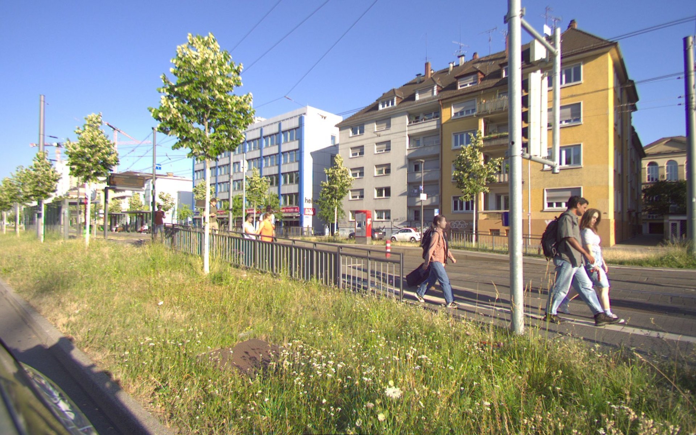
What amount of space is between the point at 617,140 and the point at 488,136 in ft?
35.3

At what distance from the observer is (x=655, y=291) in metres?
7.91

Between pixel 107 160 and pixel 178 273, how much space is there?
9.01 metres

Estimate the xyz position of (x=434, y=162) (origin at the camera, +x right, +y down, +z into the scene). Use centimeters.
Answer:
(1047, -592, 4141)

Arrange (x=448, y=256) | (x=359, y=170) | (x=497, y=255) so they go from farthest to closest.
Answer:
(x=359, y=170) → (x=497, y=255) → (x=448, y=256)

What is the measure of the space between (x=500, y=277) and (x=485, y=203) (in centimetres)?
2809

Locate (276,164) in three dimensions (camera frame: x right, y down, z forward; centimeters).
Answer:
(-1172, -901, 6423)

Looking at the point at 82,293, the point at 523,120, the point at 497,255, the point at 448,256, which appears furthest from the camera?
the point at 497,255

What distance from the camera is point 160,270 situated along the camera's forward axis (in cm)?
861

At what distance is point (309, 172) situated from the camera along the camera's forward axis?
55.9m

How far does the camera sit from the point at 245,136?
27.2 feet

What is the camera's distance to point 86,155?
14.5 meters

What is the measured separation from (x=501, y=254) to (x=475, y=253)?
4.33 feet

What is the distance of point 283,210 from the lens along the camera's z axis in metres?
57.3

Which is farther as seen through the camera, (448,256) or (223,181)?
(223,181)

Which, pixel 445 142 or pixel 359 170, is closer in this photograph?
pixel 445 142

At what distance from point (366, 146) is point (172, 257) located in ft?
125

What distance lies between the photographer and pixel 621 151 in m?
33.7

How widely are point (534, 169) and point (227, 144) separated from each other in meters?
29.8

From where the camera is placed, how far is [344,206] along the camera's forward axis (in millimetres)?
48757

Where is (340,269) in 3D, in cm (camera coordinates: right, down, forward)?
(-5, 100, 700)

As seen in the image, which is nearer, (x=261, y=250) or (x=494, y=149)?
(x=261, y=250)

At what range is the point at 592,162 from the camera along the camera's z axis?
91.9 feet
